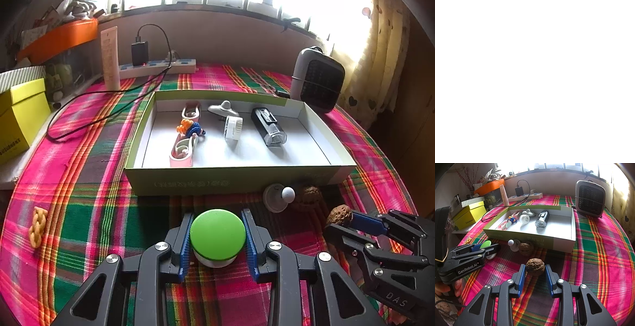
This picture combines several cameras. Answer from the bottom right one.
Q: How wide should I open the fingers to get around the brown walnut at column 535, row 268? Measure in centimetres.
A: 2.9
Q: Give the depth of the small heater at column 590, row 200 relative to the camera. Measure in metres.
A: 0.173
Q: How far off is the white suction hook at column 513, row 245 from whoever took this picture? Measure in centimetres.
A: 15.3
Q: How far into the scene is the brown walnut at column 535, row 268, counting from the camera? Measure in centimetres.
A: 10.5
